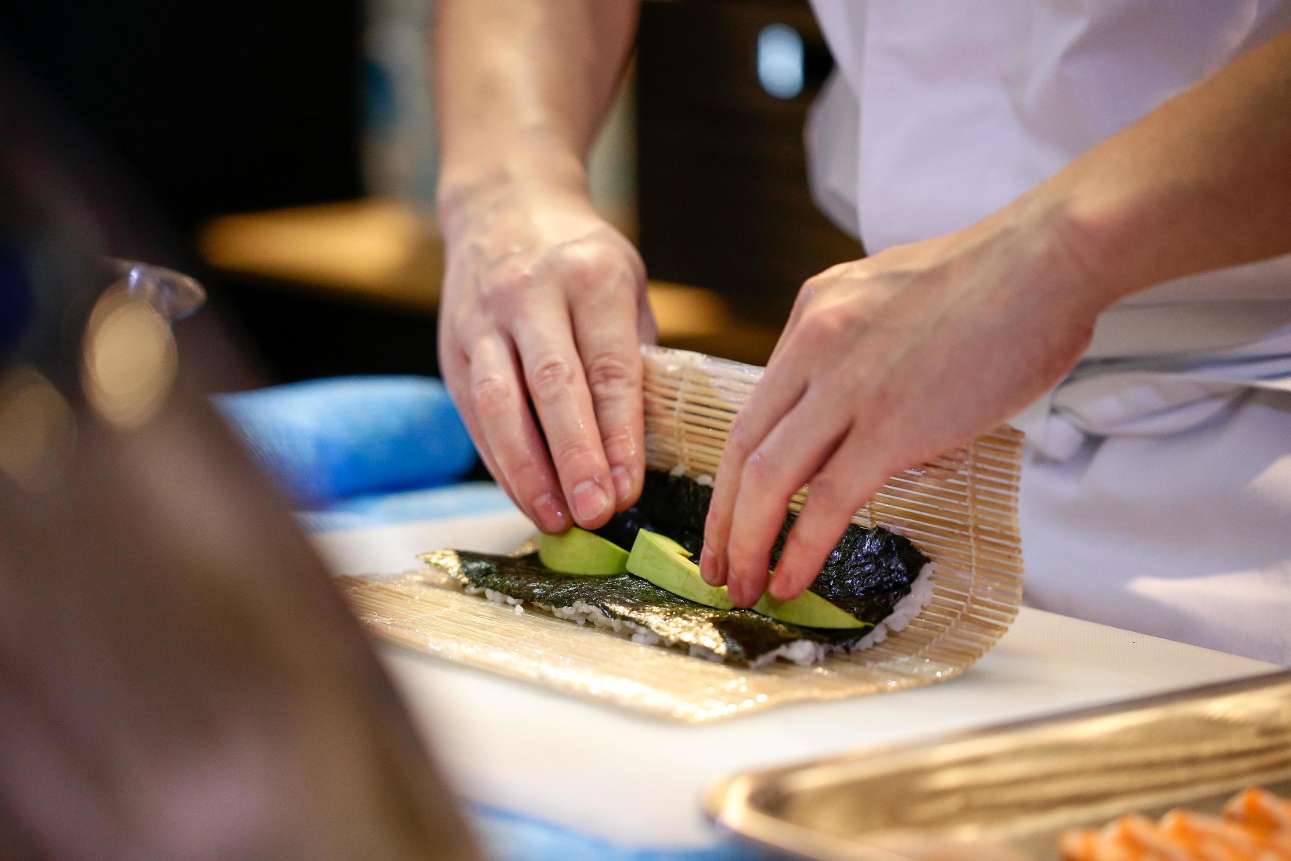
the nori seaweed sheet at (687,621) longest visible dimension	19.8 cm
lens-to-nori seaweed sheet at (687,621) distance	69.3 cm
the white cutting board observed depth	57.5 cm
